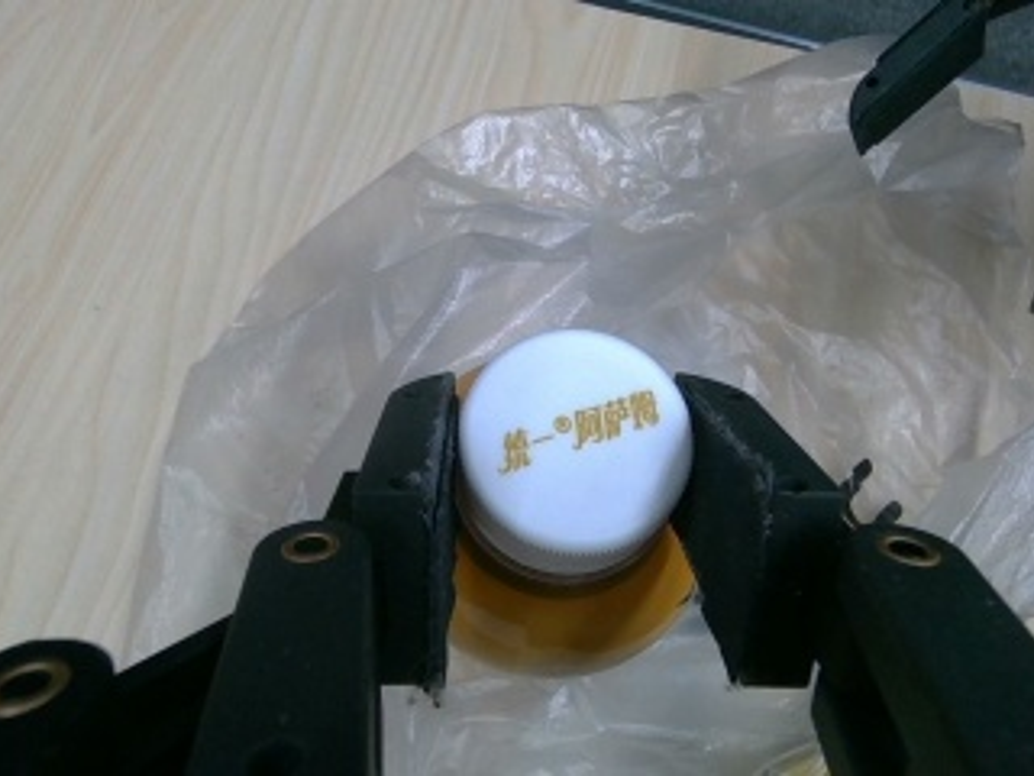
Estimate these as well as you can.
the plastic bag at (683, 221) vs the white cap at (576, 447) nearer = white cap
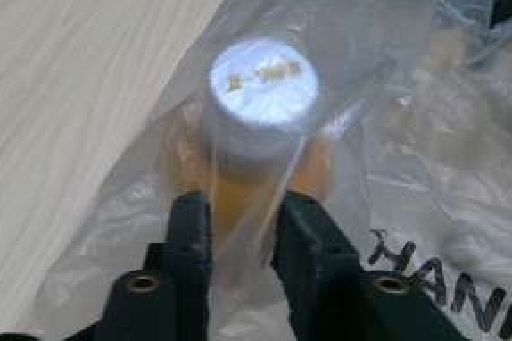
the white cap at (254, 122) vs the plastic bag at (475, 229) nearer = white cap
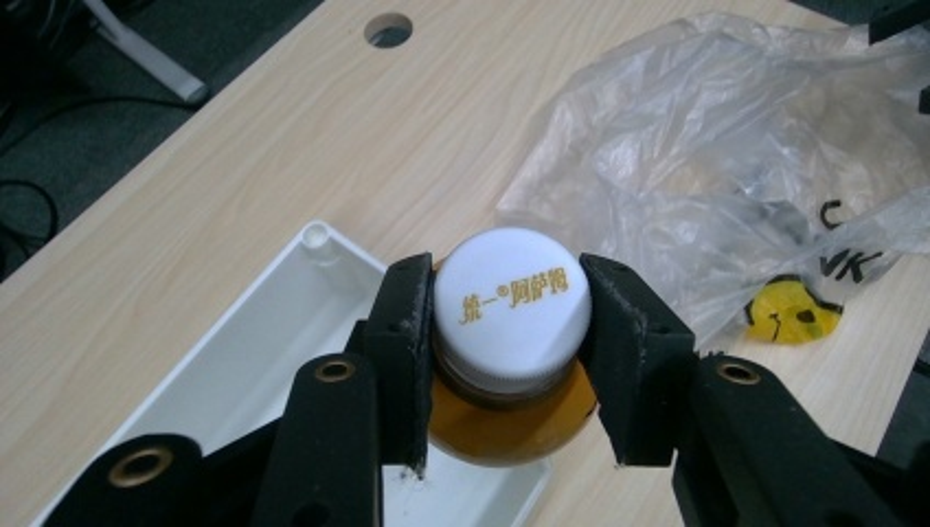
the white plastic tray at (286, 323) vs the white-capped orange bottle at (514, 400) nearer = white-capped orange bottle
